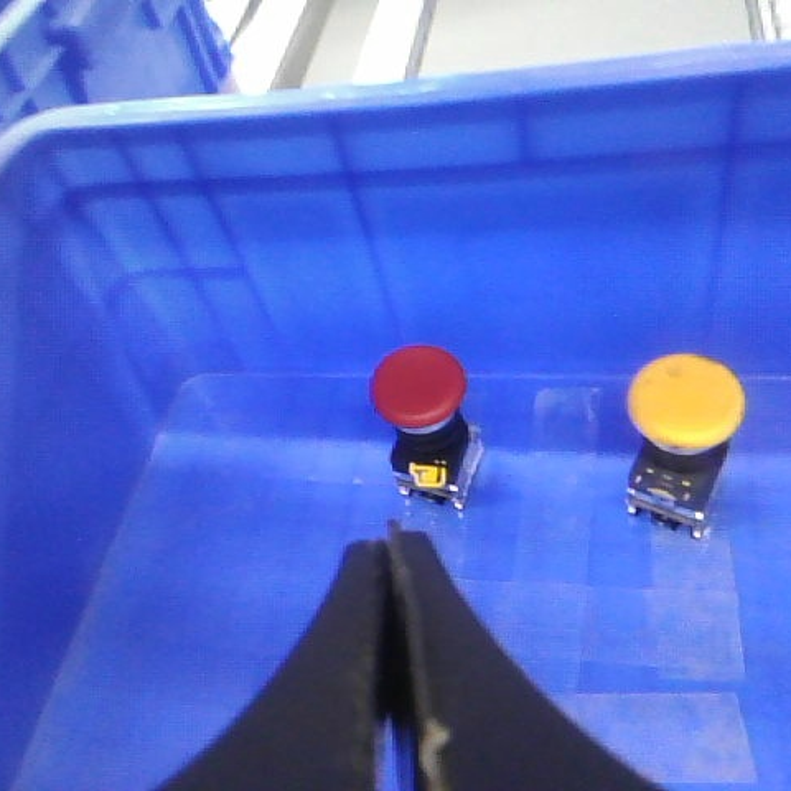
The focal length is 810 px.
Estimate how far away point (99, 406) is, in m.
0.364
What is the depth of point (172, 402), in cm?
41.5
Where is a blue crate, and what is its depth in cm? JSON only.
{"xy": [121, 445], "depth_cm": 37.9}
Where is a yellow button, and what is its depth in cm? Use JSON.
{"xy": [684, 399], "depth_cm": 27.2}
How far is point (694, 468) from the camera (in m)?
0.286
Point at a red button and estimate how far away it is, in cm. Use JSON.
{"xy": [417, 383], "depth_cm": 30.2}
